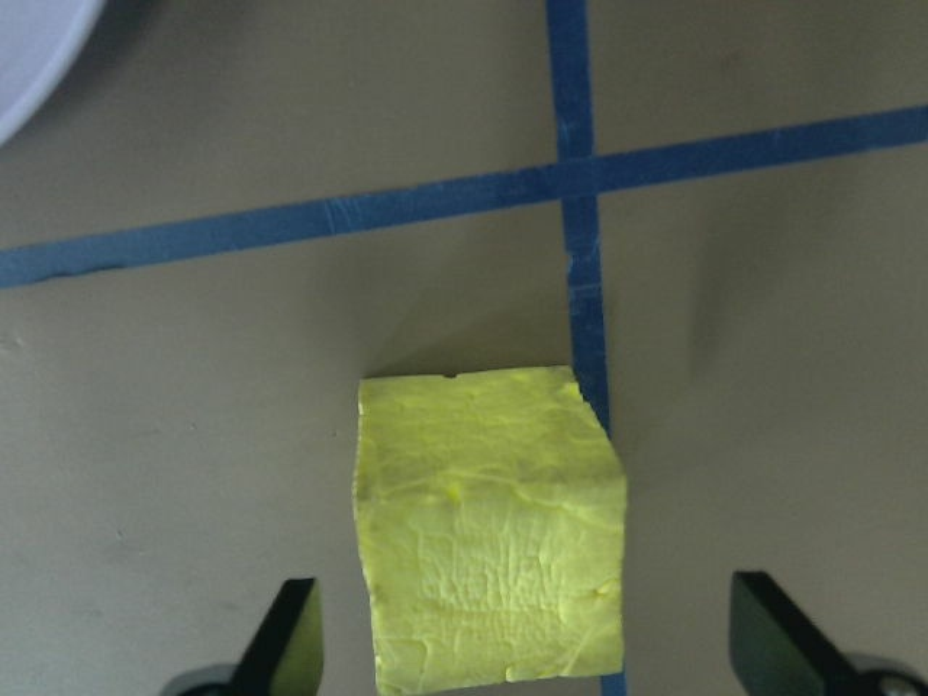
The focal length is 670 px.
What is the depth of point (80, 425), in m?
0.19
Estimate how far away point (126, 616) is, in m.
0.22
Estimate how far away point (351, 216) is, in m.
0.17
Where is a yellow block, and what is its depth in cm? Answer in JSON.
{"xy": [490, 477], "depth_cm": 14.7}
